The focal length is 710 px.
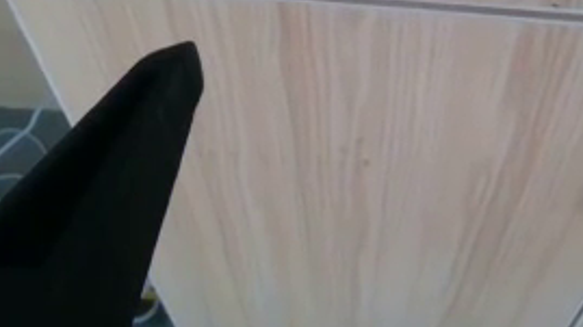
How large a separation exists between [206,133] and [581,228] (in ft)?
1.09

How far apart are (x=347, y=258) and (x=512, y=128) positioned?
0.803ft

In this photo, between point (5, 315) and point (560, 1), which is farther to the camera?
point (560, 1)

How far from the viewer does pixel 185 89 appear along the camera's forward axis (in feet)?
0.41

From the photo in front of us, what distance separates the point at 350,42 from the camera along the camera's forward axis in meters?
0.45

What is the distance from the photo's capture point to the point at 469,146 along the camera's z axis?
52.1cm

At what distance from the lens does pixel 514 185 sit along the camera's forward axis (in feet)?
1.83

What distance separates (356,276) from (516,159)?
0.25 m

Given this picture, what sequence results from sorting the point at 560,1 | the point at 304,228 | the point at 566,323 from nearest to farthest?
the point at 560,1
the point at 304,228
the point at 566,323

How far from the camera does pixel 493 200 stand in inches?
22.79

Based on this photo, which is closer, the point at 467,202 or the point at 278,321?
the point at 467,202

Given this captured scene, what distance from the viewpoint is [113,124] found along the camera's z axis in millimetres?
105

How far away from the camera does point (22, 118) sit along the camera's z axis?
1280mm

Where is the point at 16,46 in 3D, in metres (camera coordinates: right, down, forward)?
(-0.405, -0.182, 1.152)

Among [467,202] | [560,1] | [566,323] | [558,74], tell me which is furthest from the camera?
[566,323]

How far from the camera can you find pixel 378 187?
1.894 ft

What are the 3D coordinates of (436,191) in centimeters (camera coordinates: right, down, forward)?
(12.1, 2.3, 57.5)

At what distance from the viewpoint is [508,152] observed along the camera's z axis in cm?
52.3

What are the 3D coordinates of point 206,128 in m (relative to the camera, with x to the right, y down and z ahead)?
(-0.057, -0.027, 0.536)

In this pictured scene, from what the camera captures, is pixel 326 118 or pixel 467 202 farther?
pixel 467 202

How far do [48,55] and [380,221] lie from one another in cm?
29.5

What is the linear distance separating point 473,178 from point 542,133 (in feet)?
0.25

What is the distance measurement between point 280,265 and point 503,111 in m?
0.31
